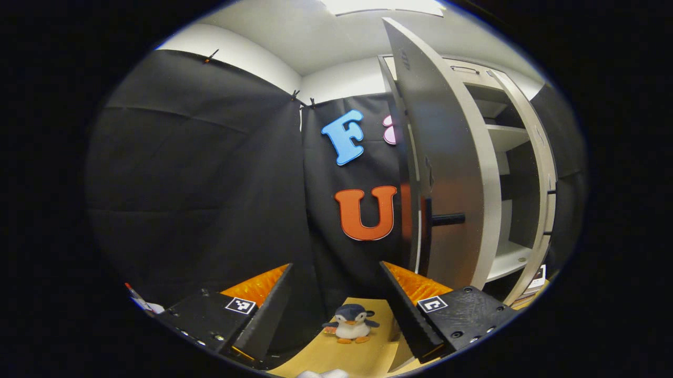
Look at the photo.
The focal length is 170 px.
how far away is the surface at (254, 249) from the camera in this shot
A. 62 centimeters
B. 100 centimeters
A. 62 centimeters
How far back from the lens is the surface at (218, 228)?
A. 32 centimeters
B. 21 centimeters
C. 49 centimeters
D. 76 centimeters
C. 49 centimeters
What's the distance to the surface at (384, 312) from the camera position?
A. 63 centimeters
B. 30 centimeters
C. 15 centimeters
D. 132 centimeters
A. 63 centimeters
